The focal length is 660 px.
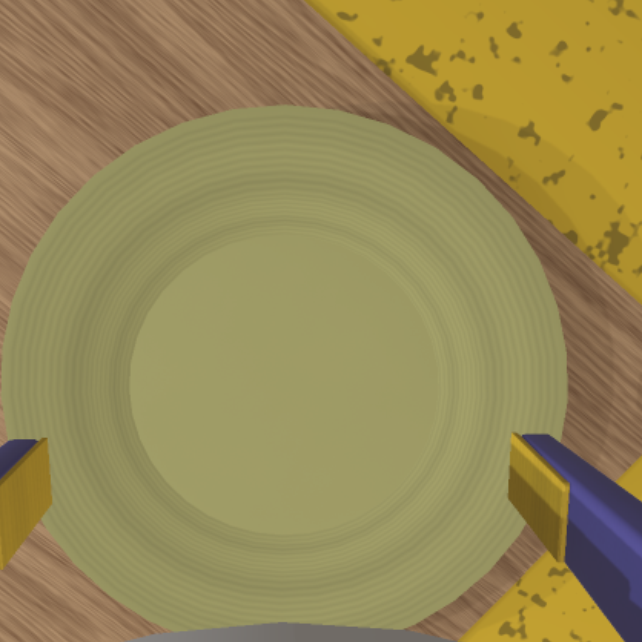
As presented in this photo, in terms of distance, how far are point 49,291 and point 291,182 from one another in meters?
0.097

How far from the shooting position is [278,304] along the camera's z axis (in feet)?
0.835

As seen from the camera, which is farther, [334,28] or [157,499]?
[157,499]

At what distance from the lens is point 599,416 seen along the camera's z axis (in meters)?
0.271

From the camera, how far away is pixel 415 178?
23.9 cm

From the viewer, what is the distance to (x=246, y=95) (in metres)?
0.245

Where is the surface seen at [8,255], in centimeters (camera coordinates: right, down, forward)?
(-12.1, -2.5, 25.1)

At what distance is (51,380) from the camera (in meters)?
0.247

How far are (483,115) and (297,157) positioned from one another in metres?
0.073

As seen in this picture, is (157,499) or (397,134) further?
(157,499)

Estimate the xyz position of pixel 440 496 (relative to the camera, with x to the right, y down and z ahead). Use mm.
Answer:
(47, 69, 265)

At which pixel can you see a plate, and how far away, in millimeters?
(283,372), 259 millimeters

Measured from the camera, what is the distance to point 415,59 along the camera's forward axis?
248 mm

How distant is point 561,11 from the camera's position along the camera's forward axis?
24.7 centimetres

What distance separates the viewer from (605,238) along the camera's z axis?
0.262m

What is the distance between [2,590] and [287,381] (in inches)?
5.99

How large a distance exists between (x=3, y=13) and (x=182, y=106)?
0.072 metres
